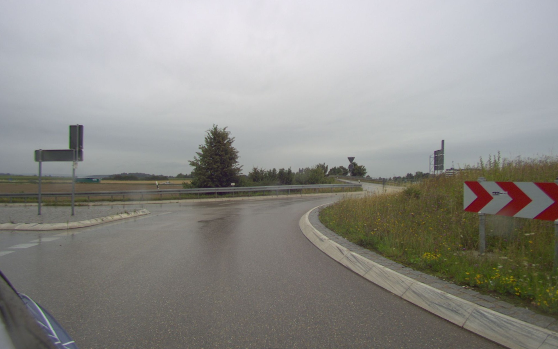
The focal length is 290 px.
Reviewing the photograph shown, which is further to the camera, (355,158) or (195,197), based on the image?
(355,158)

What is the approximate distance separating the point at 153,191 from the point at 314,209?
512 inches

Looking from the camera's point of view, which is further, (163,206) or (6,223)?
(163,206)

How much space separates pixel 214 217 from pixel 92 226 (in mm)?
4157

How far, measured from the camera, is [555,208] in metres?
3.84

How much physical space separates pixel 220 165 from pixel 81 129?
14.6 meters

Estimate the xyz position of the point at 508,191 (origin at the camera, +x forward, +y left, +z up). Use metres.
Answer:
(4.40, -3.55, -0.26)

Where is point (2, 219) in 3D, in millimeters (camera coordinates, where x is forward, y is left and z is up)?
(10521, 9882, -1615)

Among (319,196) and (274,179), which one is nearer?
(319,196)

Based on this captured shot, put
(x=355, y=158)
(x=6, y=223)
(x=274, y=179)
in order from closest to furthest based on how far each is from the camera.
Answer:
(x=6, y=223) → (x=274, y=179) → (x=355, y=158)

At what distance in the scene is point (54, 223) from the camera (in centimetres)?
938

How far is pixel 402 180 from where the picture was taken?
236 ft

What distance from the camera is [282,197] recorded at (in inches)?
922

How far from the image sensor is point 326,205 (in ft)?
46.4

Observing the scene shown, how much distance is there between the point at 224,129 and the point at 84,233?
19.2 m

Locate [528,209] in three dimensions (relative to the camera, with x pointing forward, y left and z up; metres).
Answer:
(4.09, -3.58, -0.49)

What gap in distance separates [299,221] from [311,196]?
15.5 meters

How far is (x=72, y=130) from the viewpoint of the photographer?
11.3 m

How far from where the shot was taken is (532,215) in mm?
4064

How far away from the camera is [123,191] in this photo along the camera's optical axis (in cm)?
2035

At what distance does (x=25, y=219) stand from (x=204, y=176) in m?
15.1

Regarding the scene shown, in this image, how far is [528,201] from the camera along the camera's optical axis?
13.5 feet

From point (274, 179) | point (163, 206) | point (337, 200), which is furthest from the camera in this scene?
point (274, 179)
